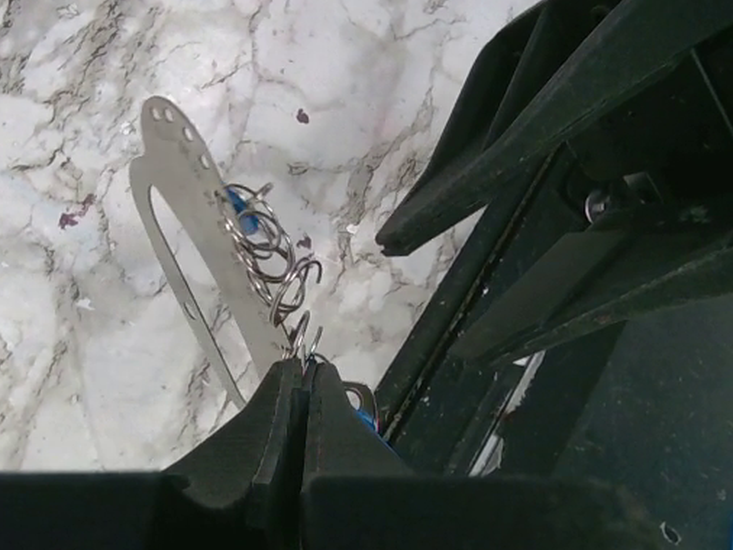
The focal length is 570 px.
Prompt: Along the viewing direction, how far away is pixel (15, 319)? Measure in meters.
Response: Somewhere near 0.287 meters.

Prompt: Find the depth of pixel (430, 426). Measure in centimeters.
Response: That's 38.4 centimeters.

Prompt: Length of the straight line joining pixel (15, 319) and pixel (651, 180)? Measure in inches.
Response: Around 11.8 inches, point to point.

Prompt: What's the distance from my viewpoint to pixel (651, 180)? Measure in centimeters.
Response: Somewhere near 18.5 centimeters.

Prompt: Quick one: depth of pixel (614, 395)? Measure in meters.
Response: Looks like 0.447 meters.

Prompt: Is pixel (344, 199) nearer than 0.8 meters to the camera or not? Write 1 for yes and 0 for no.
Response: 1

